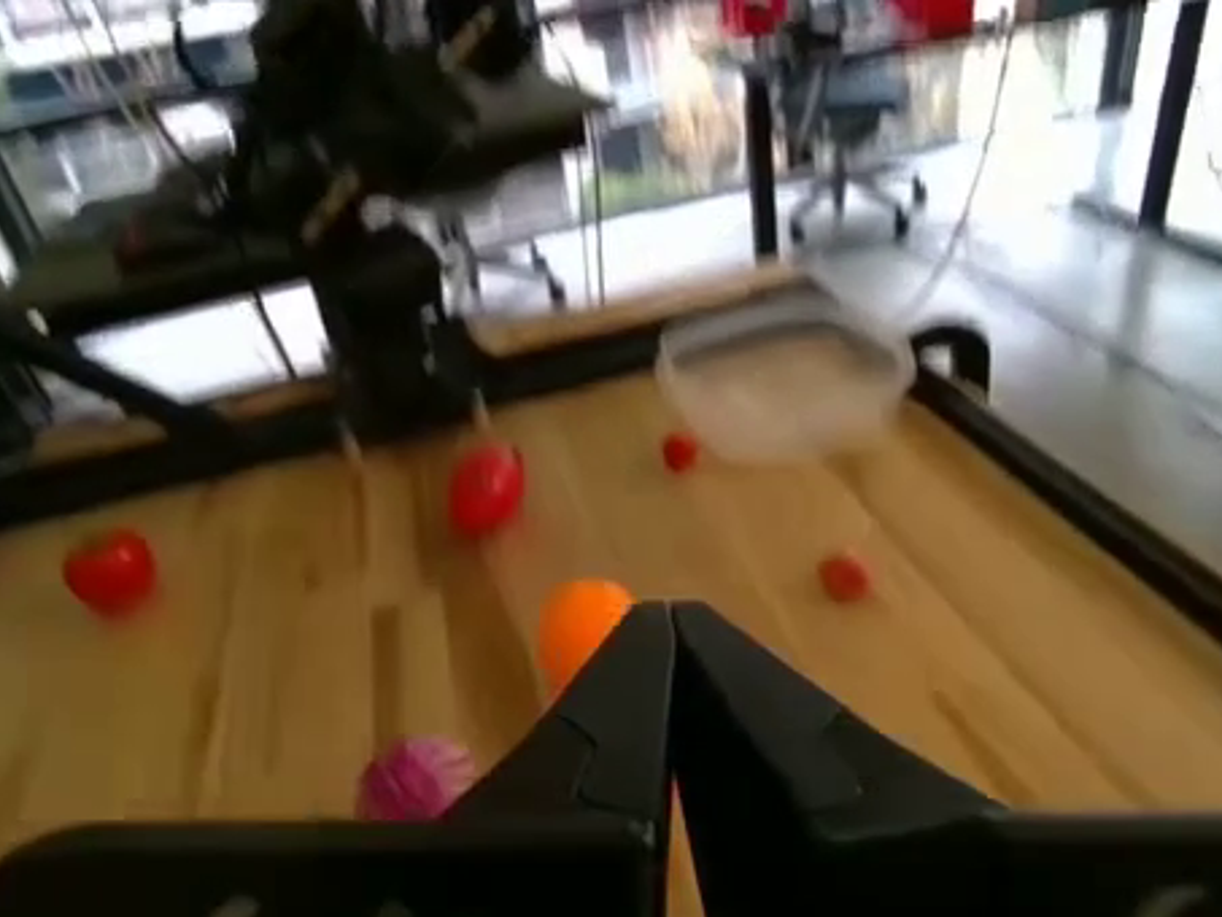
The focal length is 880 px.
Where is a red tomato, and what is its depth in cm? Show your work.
Location: (106, 567)
Edges: (90, 539), (135, 606)
Size in the image = sqrt((135 - 90)^2 + (606 - 539)^2) = 81 px
Real size: about 5.1 cm
Depth = focal length * real size / size in the image = 880 * 5.1 / 81 = 55.4 cm
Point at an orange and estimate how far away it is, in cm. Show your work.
Location: (586, 608)
Edges: (540, 662), (608, 582)
Size in the image = sqrt((608 - 540)^2 + (662 - 582)^2) = 105 px
Real size: about 5.5 cm
Depth = focal length * real size / size in the image = 880 * 5.5 / 105 = 46.1 cm
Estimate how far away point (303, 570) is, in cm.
58.1
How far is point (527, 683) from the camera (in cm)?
46.5
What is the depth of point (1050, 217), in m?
3.29
